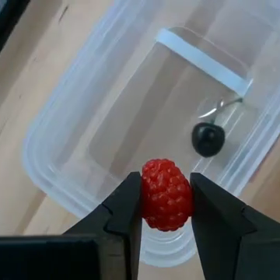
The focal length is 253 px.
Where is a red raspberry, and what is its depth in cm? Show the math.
Location: (167, 194)
Opposite edges: (166, 158), (167, 231)
Size in pixels = sqrt((167 - 166)^2 + (231 - 158)^2) = 73 px
True size: about 2.9 cm
Distance = focal length * true size / size in pixels = 253 * 2.9 / 73 = 10.1 cm
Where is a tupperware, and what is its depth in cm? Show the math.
Location: (129, 117)
Opposite edges: (87, 41), (263, 158)
Size in pixels = sqrt((263 - 87)^2 + (158 - 41)^2) = 211 px
True size: about 16.9 cm
Distance = focal length * true size / size in pixels = 253 * 16.9 / 211 = 20.3 cm
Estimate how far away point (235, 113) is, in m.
0.197
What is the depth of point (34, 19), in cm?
20.8
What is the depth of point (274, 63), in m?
0.199
